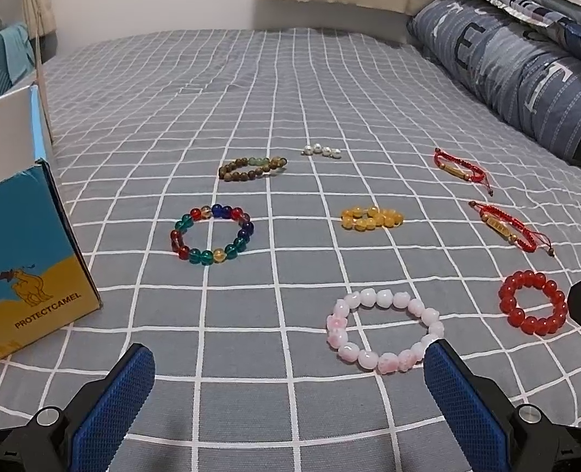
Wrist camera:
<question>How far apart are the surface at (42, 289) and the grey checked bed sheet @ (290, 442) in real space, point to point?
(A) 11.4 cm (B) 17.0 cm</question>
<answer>B</answer>
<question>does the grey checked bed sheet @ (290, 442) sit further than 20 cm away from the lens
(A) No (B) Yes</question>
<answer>A</answer>
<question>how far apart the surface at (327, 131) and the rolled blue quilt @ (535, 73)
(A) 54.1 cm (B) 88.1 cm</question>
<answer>A</answer>
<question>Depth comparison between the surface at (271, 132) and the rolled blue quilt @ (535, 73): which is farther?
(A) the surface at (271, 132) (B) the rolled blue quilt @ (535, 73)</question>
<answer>B</answer>
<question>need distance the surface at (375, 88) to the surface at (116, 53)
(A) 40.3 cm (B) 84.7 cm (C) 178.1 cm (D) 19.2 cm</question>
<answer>B</answer>
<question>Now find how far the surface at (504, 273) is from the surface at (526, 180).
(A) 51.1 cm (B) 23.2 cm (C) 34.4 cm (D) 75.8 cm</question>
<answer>B</answer>
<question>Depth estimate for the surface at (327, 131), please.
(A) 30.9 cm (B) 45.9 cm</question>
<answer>B</answer>
